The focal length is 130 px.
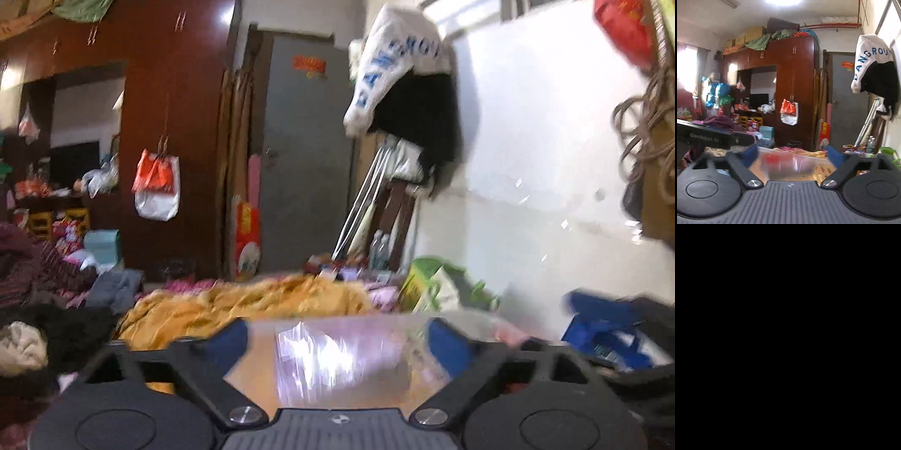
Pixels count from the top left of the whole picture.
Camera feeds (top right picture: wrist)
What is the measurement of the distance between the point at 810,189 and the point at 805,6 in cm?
316.9

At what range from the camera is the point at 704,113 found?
9.888 ft

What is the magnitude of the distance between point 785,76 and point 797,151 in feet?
5.504

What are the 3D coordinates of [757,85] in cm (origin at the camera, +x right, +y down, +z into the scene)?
(-85.0, -71.1, 333.6)

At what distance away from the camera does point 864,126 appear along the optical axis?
1608mm

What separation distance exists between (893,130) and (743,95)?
3261mm

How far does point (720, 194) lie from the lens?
41 millimetres

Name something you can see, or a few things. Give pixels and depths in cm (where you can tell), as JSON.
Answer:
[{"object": "clear plastic basket", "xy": [811, 159]}, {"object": "blurred red-topped wrapped pack", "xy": [784, 163]}, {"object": "dark wooden wardrobe", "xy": [793, 89], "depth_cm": 243.8}]

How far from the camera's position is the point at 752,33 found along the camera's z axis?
2.805 m

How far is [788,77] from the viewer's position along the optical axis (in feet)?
8.079

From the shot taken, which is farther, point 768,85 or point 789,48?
point 768,85

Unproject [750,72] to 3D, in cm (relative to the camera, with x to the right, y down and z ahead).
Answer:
(-107.2, -108.0, 331.8)

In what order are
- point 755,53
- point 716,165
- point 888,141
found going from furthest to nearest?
1. point 755,53
2. point 888,141
3. point 716,165

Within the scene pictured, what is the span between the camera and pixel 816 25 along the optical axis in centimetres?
254.8

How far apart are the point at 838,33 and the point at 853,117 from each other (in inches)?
77.82

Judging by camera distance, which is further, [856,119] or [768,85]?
[768,85]

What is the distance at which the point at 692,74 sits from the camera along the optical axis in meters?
2.739

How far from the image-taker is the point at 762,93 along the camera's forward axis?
10.682 feet
